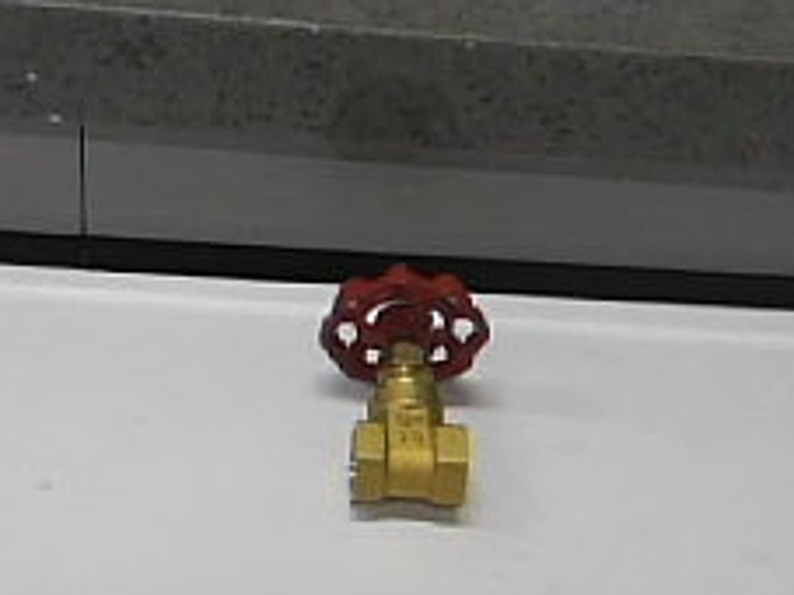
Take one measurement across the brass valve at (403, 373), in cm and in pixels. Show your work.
True size ≈ 7.2 cm
Endpoints: (398, 497), (408, 269)
Size in pixels = √((408 - 398)² + (497 - 269)²) = 228 px
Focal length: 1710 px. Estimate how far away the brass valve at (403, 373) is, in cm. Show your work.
Distance from the camera = focal length · true size / size in pixels = 1710 · 7.2 / 228 = 54.0 cm
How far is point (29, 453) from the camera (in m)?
0.52
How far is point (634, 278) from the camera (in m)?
0.61
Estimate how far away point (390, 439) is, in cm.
50.4
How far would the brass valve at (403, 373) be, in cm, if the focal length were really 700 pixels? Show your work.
Distance from the camera = focal length · true size / size in pixels = 700 · 7.2 / 228 = 22.1 cm
